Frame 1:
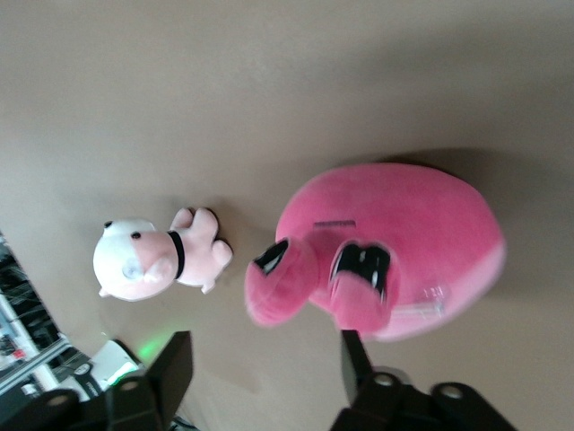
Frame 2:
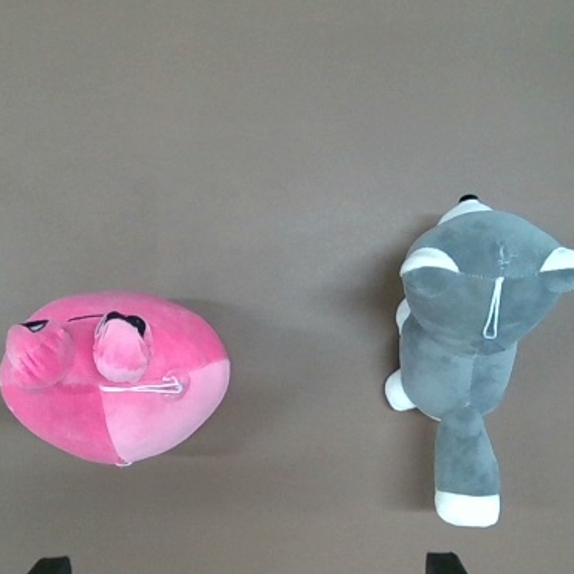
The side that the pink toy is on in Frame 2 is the left.
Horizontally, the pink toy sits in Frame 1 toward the right.
